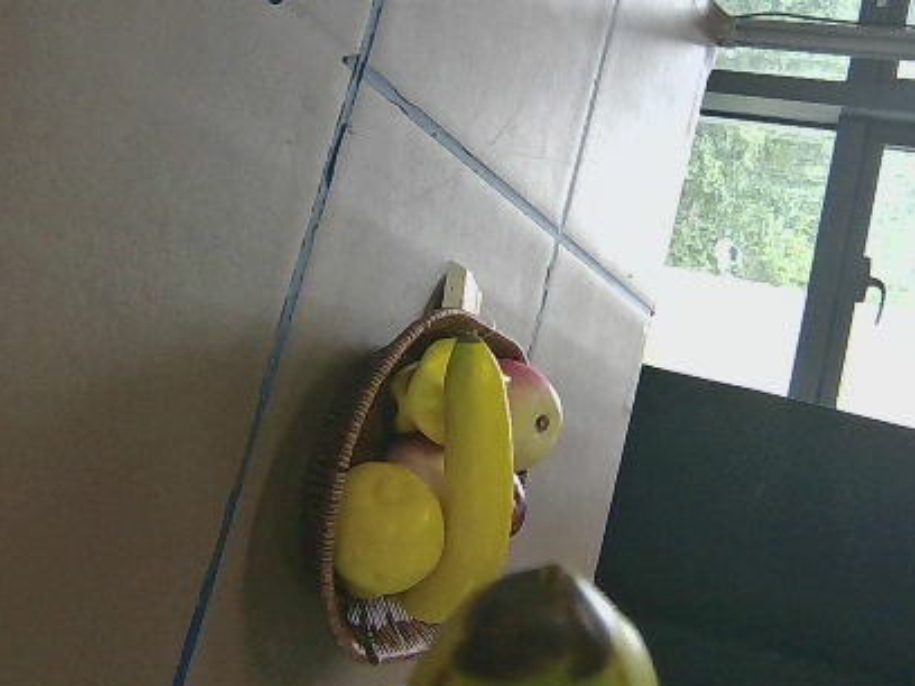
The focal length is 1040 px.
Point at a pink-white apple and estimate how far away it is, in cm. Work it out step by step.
Pixel: (537, 411)
Edges: (528, 367), (541, 460)
Size in the image = sqrt((541 - 528)^2 + (460 - 367)^2) = 94 px
True size: about 6.9 cm
Distance = focal length * true size / size in the image = 1040 * 6.9 / 94 = 76.3 cm
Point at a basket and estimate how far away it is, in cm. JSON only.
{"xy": [375, 633], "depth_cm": 67.8}
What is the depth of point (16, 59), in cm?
40.2
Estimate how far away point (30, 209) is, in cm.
41.8
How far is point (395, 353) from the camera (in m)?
0.624
